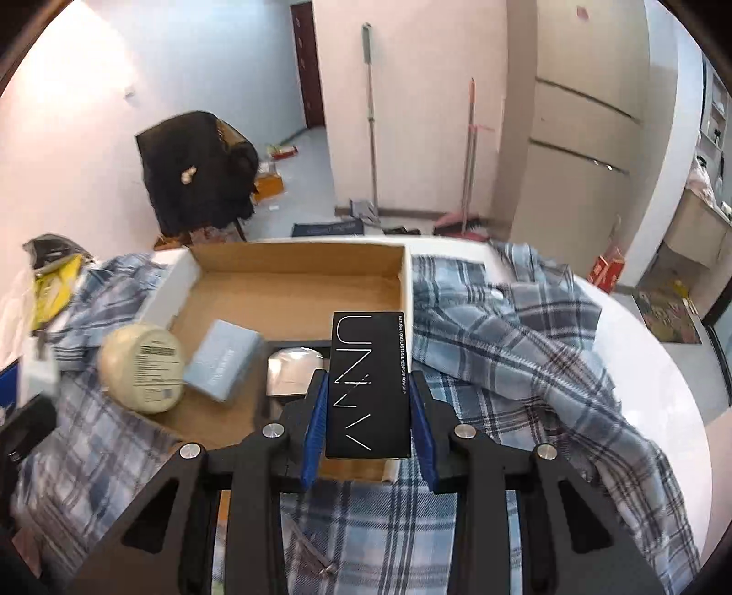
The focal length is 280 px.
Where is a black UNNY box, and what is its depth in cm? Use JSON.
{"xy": [369, 385], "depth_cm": 11.3}
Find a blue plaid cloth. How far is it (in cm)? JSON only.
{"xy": [517, 348], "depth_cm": 17.7}
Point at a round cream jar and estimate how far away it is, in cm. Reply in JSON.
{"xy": [142, 369], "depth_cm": 14.9}
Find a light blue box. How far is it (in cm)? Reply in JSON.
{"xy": [224, 362], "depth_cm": 19.3}
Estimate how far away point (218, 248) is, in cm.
25.9
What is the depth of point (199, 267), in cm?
28.0
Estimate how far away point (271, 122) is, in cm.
272.7
